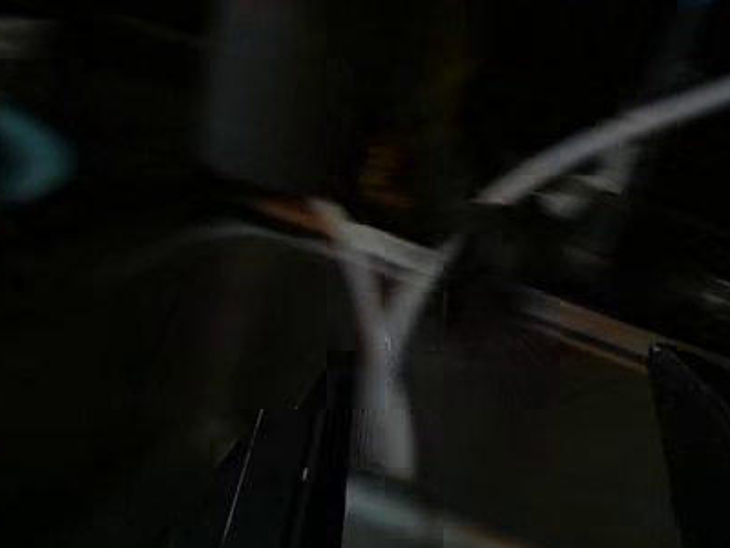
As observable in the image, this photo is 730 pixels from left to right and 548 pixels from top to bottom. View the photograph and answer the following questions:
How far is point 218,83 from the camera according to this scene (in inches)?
18.40

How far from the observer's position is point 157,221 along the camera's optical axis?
1.468 ft

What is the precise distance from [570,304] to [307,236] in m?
0.180

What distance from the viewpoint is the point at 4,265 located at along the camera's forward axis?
35.5cm

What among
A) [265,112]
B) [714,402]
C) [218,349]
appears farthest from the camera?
[218,349]

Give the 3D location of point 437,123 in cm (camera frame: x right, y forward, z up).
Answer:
(4.9, 50.5, 10.3)

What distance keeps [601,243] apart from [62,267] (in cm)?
33.8

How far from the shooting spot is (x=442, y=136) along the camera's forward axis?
515 millimetres

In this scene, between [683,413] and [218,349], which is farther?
[218,349]

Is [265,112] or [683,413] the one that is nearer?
[683,413]

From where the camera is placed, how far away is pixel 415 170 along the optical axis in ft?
1.703

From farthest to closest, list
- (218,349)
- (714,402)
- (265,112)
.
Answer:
1. (218,349)
2. (265,112)
3. (714,402)

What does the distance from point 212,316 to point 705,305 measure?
337mm

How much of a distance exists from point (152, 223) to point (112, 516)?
7.08 inches

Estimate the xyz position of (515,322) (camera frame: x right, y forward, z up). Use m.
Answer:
(0.098, 0.480, -0.031)

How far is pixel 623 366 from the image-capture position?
0.472 metres

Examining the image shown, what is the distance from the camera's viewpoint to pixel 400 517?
52.8 cm

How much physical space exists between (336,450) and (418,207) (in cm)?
44.9

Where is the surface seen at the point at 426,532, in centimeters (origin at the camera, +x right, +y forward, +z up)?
(4.3, 52.7, -18.1)

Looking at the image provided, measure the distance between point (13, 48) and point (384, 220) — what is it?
0.320m

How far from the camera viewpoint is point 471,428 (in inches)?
19.88

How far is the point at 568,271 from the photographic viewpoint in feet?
1.679
